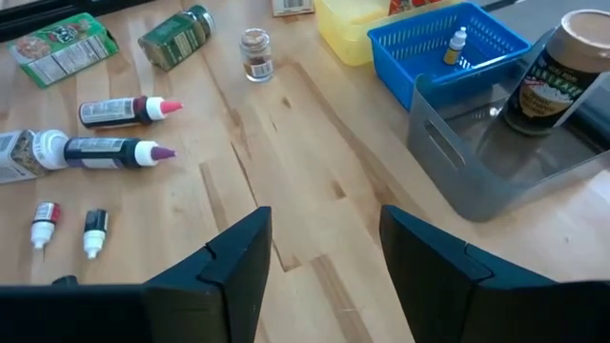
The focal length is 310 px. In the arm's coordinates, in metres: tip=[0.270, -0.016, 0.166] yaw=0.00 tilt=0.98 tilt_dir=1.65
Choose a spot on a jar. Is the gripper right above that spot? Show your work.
Jar: at (254, 46)
Going straight down, the gripper lands at: (342, 315)
Error right in the image ≈ -0.086 m
Error up in the image ≈ 0.300 m
Image right, in the arm's axes = (cos(yaw), sin(yaw)) = (cos(0.00), sin(0.00)) = (1.000, 0.000)
Image up, in the arm's axes = (-sin(yaw), cos(yaw)) = (0.000, 1.000)
Move = error right × image right + error up × image up = -0.086 × (1.000, 0.000) + 0.300 × (0.000, 1.000) = (-0.086, 0.300) m
New position = tip + move = (0.270, -0.016) + (-0.086, 0.300) = (0.184, 0.284) m
Length of the move = √((-0.086)² + 0.300²) = 0.312 m
Lined up (within 0.02 m)? 0.312 ≥ 0.02, so no
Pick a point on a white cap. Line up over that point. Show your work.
White cap: at (50, 138)
Going straight down, the gripper lands at: (342, 315)
Error right in the image ≈ -0.305 m
Error up in the image ≈ 0.173 m
Image right, in the arm's axes = (cos(yaw), sin(yaw)) = (cos(0.00), sin(0.00)) = (1.000, 0.000)
Image up, in the arm's axes = (-sin(yaw), cos(yaw)) = (0.000, 1.000)
Move = error right × image right + error up × image up = -0.305 × (1.000, 0.000) + 0.173 × (0.000, 1.000) = (-0.305, 0.173) m
New position = tip + move = (0.270, -0.016) + (-0.305, 0.173) = (-0.035, 0.157) m
Length of the move = √((-0.305)² + 0.173²) = 0.351 m
Lined up before the move (within 0.02 m)? 0.351 ≥ 0.02, so no
